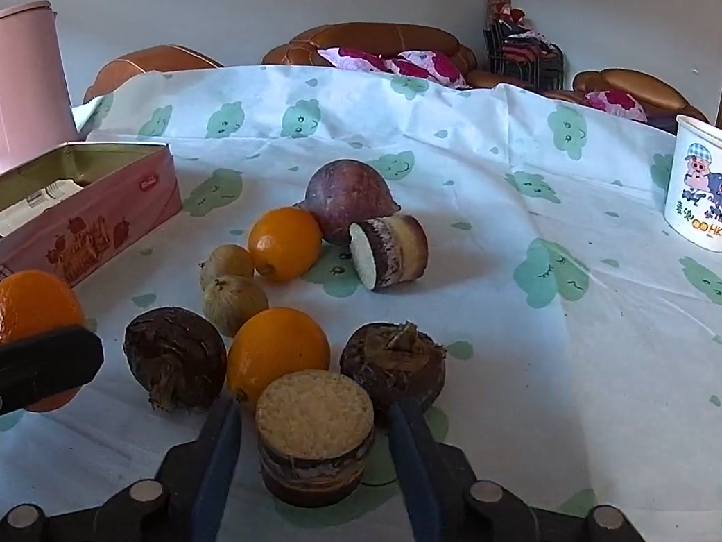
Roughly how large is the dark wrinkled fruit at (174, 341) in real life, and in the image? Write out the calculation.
Physical size ~ 3.5 cm
Endpoints: (172, 306), (178, 406)
Size in the image = sqrt((178 - 172)**2 + (406 - 306)**2) = 100 px
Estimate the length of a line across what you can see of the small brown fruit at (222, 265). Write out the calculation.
Physical size ~ 2.5 cm
Endpoints: (199, 272), (250, 257)
Size in the image = sqrt((250 - 199)**2 + (272 - 257)**2) = 53 px
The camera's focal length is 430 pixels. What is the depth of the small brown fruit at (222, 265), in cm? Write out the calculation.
Distance = focal length * physical size / size in the image = 430 * 2.5 / 53 = 20.3 cm
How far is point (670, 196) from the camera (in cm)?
27.4
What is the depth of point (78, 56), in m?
1.828
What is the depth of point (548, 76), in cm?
318.4
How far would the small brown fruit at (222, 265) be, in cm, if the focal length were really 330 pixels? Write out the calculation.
Distance = focal length * physical size / size in the image = 330 * 2.5 / 53 = 15.6 cm
